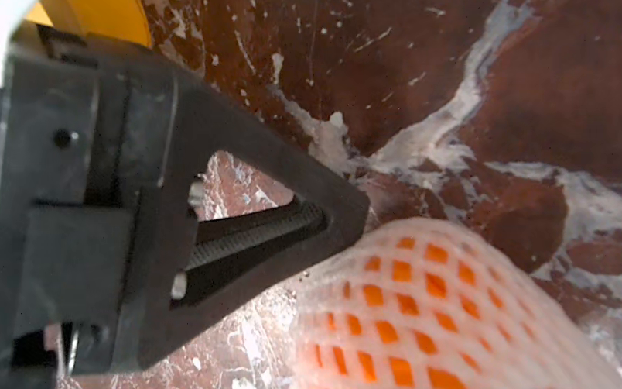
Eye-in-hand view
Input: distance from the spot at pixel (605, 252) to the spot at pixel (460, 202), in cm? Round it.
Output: 4 cm
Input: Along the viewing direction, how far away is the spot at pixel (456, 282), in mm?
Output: 137 mm
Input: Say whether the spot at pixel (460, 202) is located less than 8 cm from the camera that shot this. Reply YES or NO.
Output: NO
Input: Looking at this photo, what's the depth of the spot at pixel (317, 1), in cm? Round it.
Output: 18 cm
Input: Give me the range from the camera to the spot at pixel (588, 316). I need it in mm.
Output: 160 mm
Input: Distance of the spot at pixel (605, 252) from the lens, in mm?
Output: 155 mm
